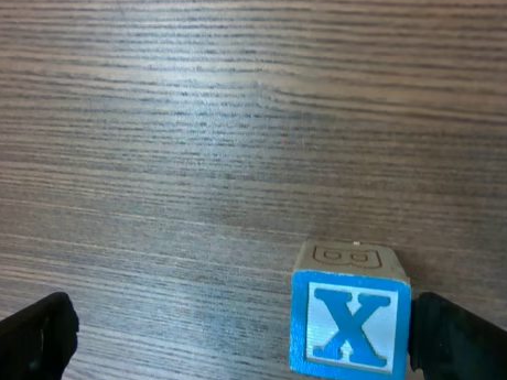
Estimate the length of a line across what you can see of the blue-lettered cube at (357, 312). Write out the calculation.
Actual span: about 2.9 cm
Opposite edges: (292, 307), (409, 316)
Span in the image = sqrt((409 - 292)^2 + (316 - 307)^2) = 117 px
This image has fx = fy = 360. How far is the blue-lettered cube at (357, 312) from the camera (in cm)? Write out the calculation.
Depth = focal length * actual span / span in the image = 360 * 2.9 / 117 = 8.9 cm
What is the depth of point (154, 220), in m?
0.138
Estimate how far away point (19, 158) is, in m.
0.152
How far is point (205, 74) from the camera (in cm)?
12.6
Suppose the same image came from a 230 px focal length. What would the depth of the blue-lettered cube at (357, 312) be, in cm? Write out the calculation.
Depth = focal length * actual span / span in the image = 230 * 2.9 / 117 = 5.7 cm
